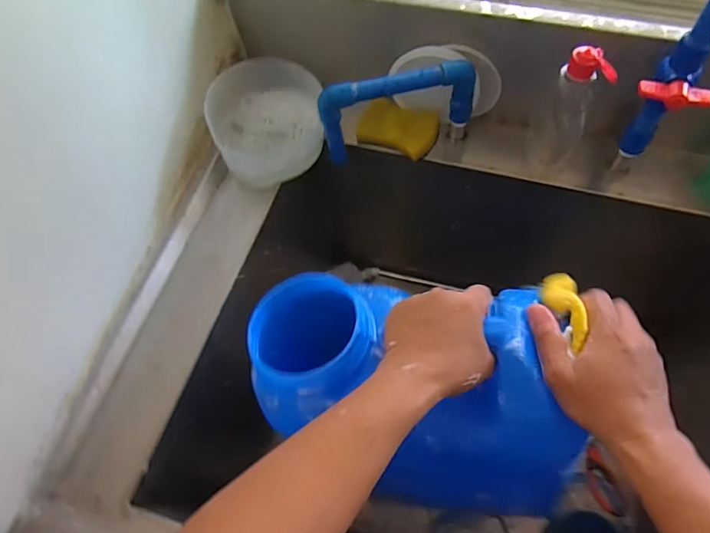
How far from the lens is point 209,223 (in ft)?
1.89

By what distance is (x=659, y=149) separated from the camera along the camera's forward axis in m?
0.57

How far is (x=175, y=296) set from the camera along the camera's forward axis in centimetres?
53.6

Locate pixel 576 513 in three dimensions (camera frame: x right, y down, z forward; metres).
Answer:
(0.353, 0.393, 0.734)

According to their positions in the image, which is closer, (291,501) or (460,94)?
(291,501)

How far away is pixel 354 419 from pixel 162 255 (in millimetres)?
328

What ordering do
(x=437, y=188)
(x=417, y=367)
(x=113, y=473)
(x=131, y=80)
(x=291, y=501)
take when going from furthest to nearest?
1. (x=437, y=188)
2. (x=131, y=80)
3. (x=113, y=473)
4. (x=417, y=367)
5. (x=291, y=501)

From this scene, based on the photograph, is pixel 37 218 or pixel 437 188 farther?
pixel 437 188

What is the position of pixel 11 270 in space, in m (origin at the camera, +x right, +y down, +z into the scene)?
(-0.266, 0.003, 0.373)

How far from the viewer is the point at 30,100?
15.77 inches

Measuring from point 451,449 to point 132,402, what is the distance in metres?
0.32

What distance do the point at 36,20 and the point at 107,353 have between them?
0.32 meters

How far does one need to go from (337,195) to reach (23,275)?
571 mm

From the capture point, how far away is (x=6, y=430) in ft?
1.31

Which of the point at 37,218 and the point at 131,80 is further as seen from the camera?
the point at 131,80

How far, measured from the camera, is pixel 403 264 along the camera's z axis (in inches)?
37.02

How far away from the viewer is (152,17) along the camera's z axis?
51.9 centimetres

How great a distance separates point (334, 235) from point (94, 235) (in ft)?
1.59

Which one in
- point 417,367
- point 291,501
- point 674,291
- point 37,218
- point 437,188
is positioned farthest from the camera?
point 437,188

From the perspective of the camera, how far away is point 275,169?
570 mm

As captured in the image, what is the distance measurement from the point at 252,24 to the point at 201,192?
0.724 ft

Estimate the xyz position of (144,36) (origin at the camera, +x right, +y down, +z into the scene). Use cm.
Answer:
(-23.2, -25.5, 51.6)

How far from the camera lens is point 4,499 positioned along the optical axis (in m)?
0.41
